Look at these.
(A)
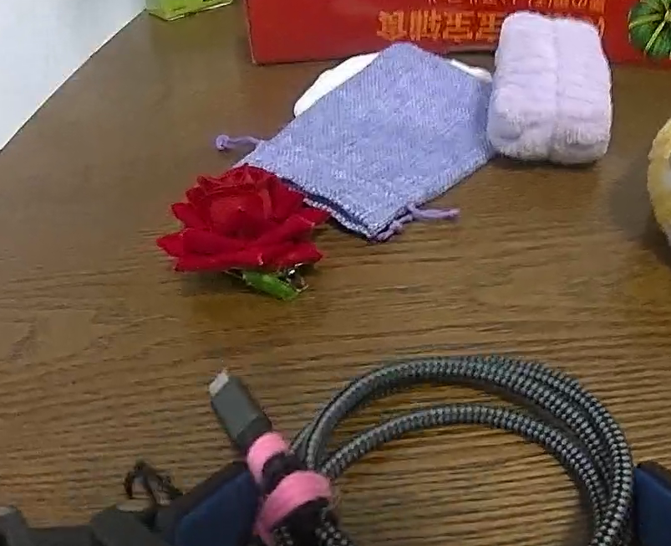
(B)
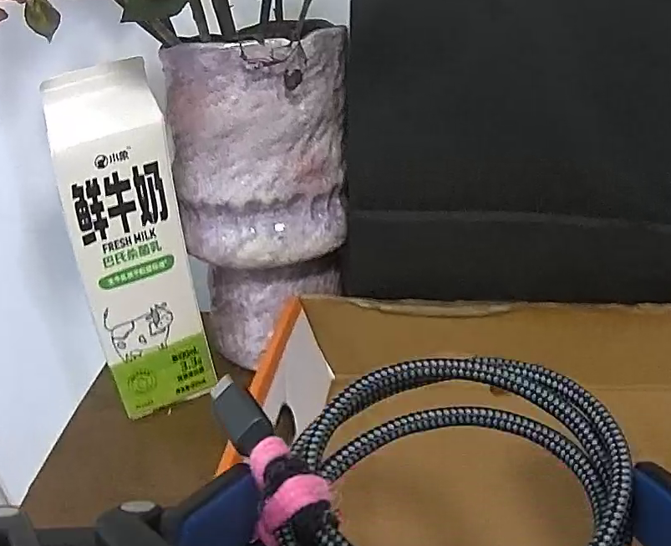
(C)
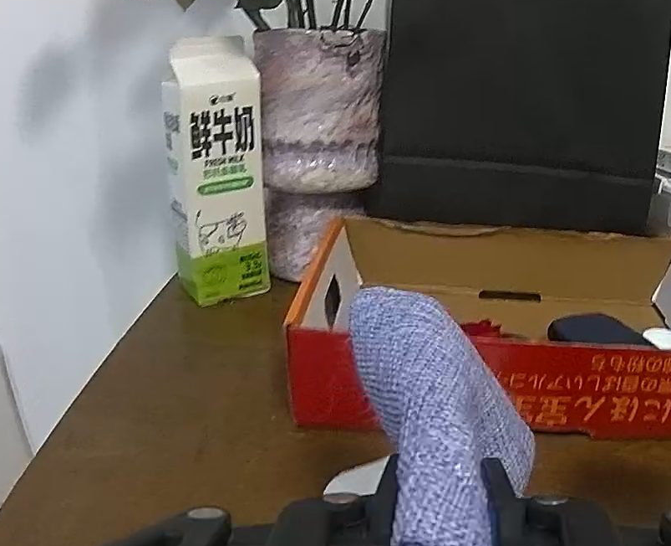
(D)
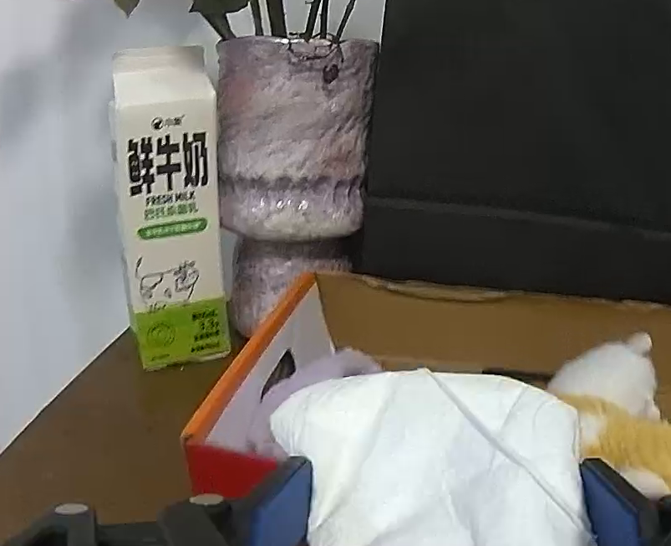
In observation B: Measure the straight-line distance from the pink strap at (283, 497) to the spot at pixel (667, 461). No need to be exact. 31 cm.
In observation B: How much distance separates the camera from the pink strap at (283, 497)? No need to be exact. 13 cm.
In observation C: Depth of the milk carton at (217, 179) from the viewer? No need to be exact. 53 cm.
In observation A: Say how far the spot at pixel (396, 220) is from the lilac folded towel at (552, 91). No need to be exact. 9 cm.
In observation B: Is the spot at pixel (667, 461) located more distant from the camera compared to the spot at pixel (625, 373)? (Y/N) N.
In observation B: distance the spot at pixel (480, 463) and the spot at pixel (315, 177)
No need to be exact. 20 cm.
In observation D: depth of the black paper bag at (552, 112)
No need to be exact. 40 cm.
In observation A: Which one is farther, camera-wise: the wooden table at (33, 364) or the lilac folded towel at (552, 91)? The lilac folded towel.
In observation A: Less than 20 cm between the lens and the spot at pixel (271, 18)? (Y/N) N.
